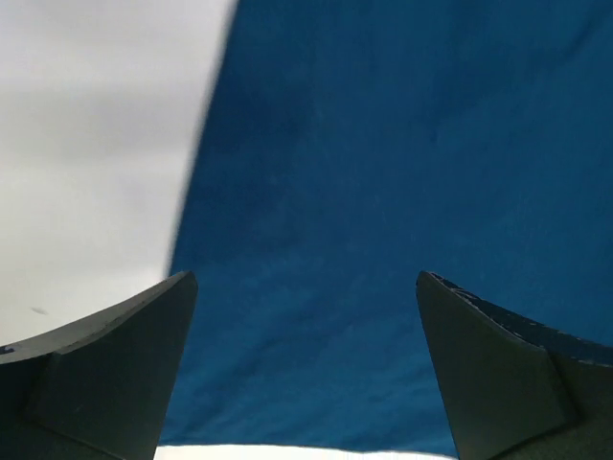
farther from viewpoint the point at x=273, y=393 vs the point at x=158, y=432:
the point at x=273, y=393
distance camera to the point at x=79, y=204:
22.1 cm
Euclidean distance the point at x=273, y=393 to the point at x=81, y=70:
24.7 cm
the point at x=190, y=62 z distance from camera:
20.2 cm
the point at x=48, y=362 camera range:
6.7 cm
the point at x=162, y=322–the point at x=79, y=204 distance:
14.4 cm
farther item, the point at x=81, y=70 vs the point at x=162, y=322:
the point at x=81, y=70
